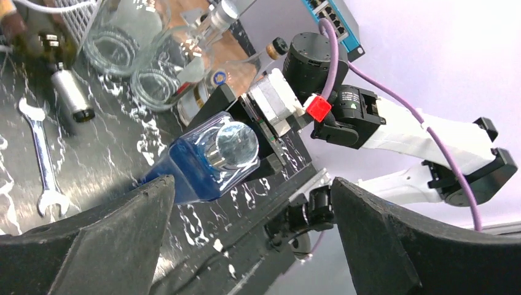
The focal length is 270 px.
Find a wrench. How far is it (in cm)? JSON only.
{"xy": [51, 196], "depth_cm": 34.4}
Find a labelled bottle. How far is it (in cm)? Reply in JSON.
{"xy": [174, 61], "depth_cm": 43.3}
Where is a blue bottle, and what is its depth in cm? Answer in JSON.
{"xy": [211, 159], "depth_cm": 20.3}
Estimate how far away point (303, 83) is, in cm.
30.6
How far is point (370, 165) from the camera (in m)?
0.82
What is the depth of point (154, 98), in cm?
50.2
